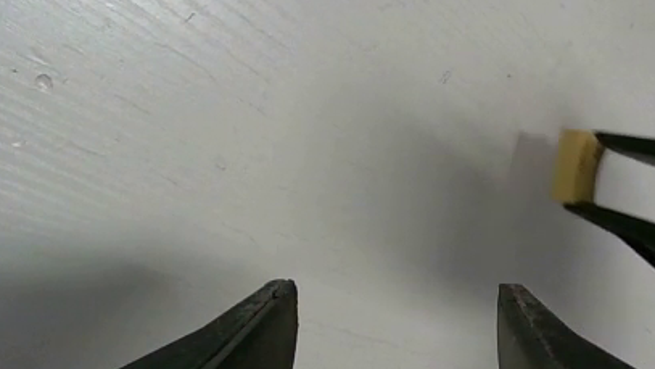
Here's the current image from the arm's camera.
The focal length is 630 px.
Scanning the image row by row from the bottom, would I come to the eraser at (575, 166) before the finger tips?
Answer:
no
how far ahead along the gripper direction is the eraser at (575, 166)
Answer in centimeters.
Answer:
approx. 11.4 centimeters
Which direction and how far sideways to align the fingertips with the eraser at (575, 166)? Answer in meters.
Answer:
right by 0.073 meters
